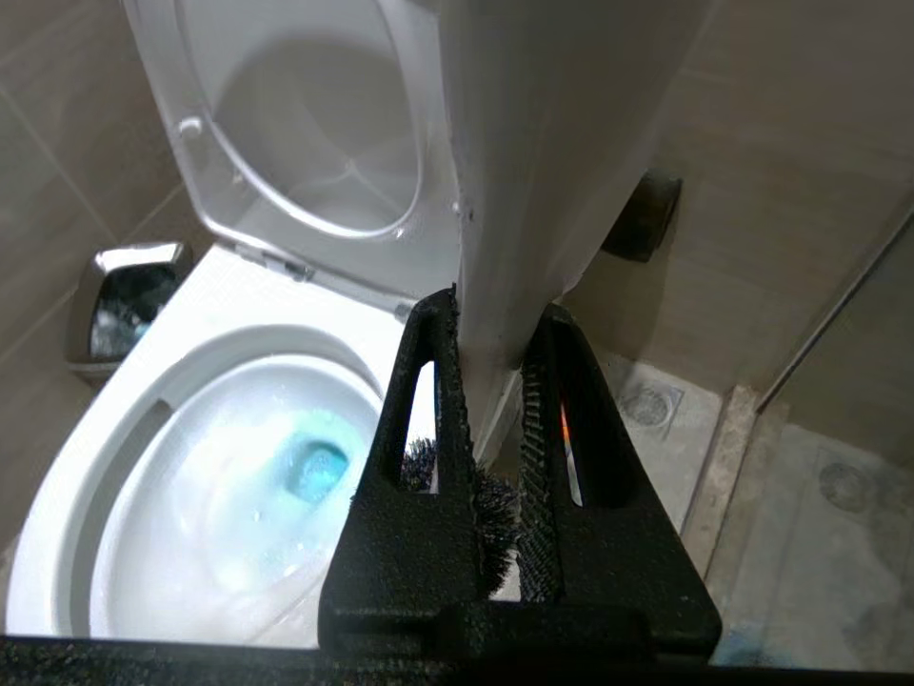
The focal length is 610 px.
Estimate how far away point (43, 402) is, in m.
0.97
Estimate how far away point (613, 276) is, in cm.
94.5
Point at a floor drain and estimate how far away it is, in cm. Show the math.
Location: (846, 484)
Edge pixels: (819, 481), (870, 493)
Span in pixels = √((870 − 819)² + (493 − 481)²) = 52 px
Physical span ≈ 7.5 cm
Distance from the camera = focal length × physical span ÷ span in pixels = 610 × 7.5 ÷ 52 = 88.0 cm
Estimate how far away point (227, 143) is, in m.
0.58
